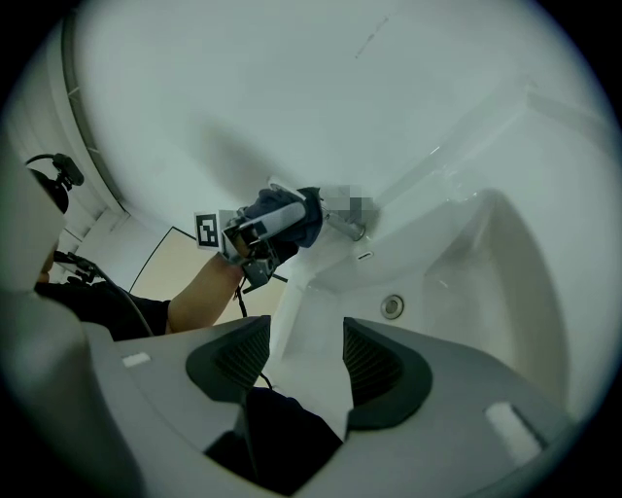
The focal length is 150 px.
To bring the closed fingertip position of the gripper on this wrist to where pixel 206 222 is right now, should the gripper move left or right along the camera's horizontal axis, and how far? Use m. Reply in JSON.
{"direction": "left", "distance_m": 0.149}

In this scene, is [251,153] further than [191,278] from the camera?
No

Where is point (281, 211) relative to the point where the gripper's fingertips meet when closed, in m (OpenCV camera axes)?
(-0.027, -0.099, 0.085)

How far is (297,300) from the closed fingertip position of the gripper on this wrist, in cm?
49.5

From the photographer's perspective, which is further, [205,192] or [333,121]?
[205,192]

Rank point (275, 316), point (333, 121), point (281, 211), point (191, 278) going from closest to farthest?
point (281, 211)
point (333, 121)
point (275, 316)
point (191, 278)

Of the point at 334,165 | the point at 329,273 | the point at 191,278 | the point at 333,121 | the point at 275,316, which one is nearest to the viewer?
the point at 333,121

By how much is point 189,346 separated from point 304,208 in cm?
18.5

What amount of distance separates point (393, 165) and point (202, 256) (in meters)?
1.224

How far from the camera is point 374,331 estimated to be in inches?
2.60

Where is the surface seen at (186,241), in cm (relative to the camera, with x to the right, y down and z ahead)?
(-96.0, -3.6, 97.6)

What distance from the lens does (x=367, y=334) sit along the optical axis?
0.212ft

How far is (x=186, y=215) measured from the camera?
750mm

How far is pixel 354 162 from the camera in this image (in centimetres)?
28.9

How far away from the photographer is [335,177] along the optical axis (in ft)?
1.095

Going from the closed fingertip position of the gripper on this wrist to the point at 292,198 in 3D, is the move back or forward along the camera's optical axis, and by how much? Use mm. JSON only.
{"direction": "forward", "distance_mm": 94}

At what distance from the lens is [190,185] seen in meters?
0.519

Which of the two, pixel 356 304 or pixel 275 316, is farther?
pixel 275 316

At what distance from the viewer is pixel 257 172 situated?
0.391 metres

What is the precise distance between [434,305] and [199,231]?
18.35 inches

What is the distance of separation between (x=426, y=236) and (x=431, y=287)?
11.9 centimetres

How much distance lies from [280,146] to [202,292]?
35.4 centimetres

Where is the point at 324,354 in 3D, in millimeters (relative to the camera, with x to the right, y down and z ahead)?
(61, 377, 439)

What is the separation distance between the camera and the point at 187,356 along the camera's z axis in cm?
3.7

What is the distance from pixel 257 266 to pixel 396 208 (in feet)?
0.982

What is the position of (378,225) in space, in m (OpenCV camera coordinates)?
(0.167, -0.049, 0.318)

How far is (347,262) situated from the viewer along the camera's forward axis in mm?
402
